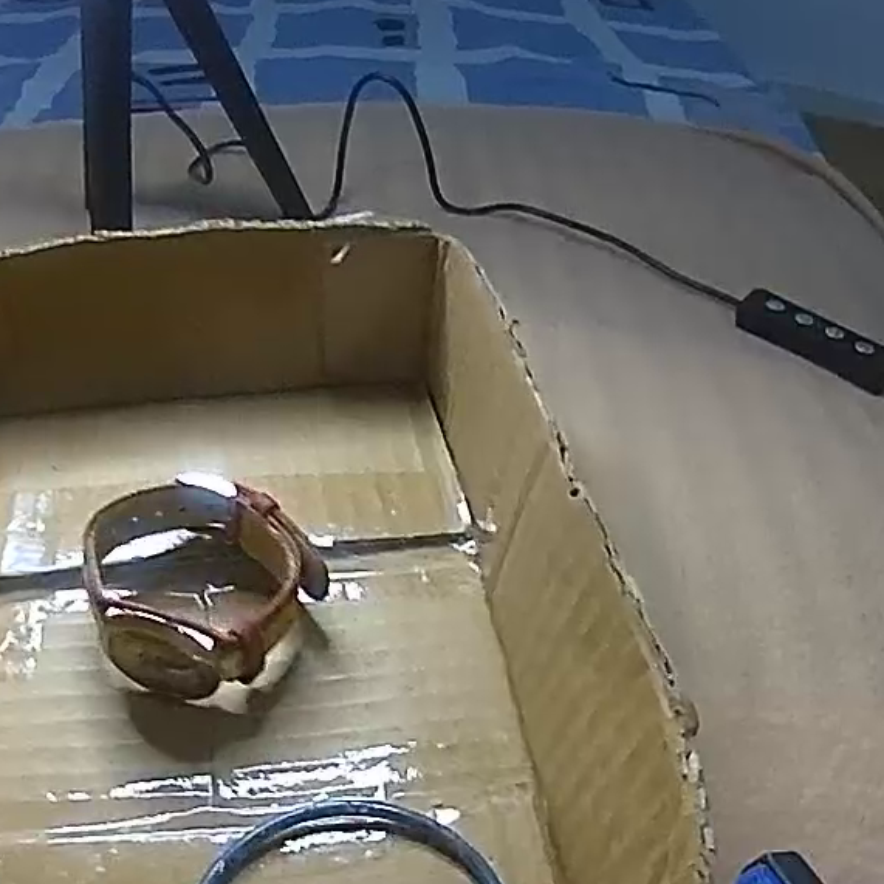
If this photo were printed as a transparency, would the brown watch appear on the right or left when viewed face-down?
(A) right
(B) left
A
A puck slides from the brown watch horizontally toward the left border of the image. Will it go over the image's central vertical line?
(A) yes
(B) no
B
